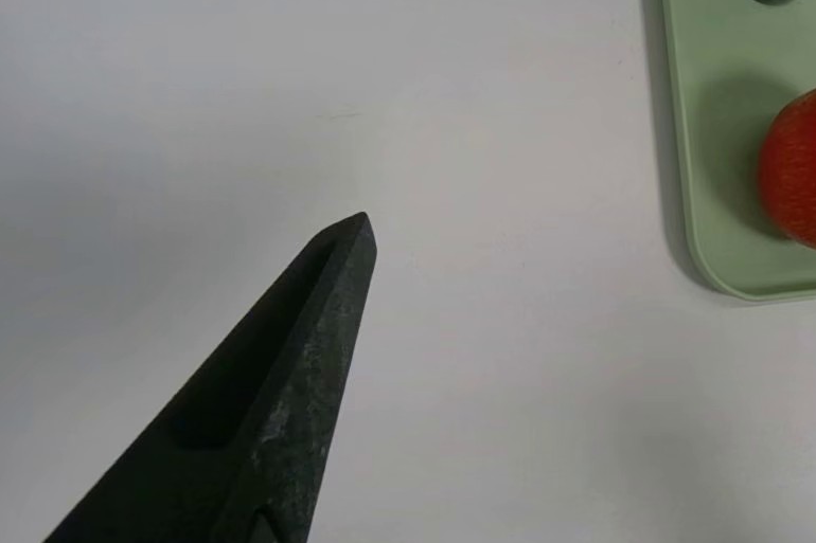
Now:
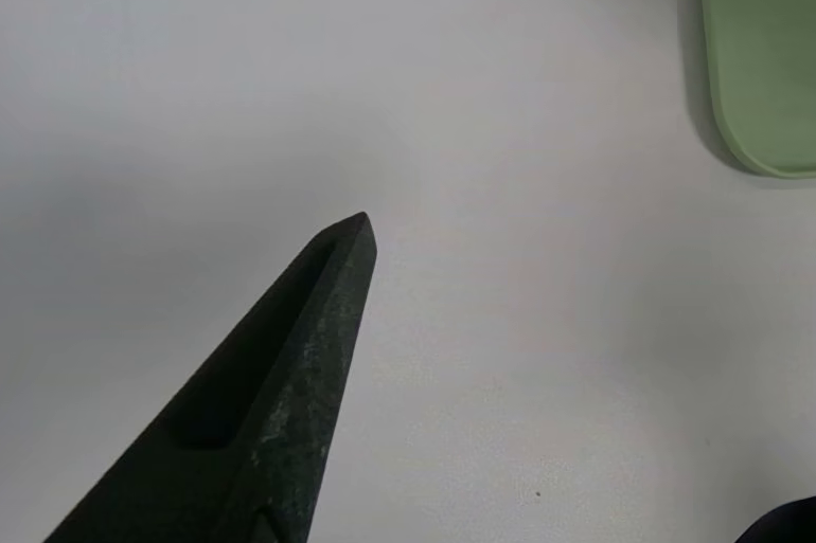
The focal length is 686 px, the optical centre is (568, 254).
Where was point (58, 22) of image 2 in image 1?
[100, 179]
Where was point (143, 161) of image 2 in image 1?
[170, 299]
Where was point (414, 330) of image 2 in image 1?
[410, 446]
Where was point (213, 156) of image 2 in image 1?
[232, 292]
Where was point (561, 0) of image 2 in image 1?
[547, 140]
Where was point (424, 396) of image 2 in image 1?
[417, 506]
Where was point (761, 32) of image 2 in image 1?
[732, 161]
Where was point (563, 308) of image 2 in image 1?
[546, 422]
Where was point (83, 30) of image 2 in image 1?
[121, 184]
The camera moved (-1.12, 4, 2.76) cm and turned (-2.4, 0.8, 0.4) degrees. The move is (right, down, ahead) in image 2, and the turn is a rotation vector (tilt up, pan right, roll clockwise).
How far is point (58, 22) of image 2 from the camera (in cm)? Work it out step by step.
In image 1: (100, 179)
Lens distortion: small
With the camera's turn undone = (100, 179) rotated by (2.4, -0.8, -0.4) degrees = (83, 152)
Disparity in y = 152 - 22 = 130 px
Pixels from centre = 152 - 254 = -102 px
Depth = (focal length * move down - pixels from centre * move ahead) / disparity = (686 * 4 - (-102) * 2.76) / 130 = (2744 - (-281.52)) / 130 = 3025.52 / 130 = 23.3 cm
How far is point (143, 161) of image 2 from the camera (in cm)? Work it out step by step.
In image 1: (170, 299)
Lens distortion: small
With the camera's turn undone = (170, 299) rotated by (2.4, -0.8, -0.4) degrees = (158, 273)
Disparity in y = 273 - 161 = 112 px
Pixels from centre = 273 - 254 = 19 px
Depth = (focal length * move down - pixels from centre * move ahead) / disparity = (686 * 4 - 19 * 2.76) / 112 = (2744 - 52.44) / 112 = 2691.56 / 112 = 24.0 cm
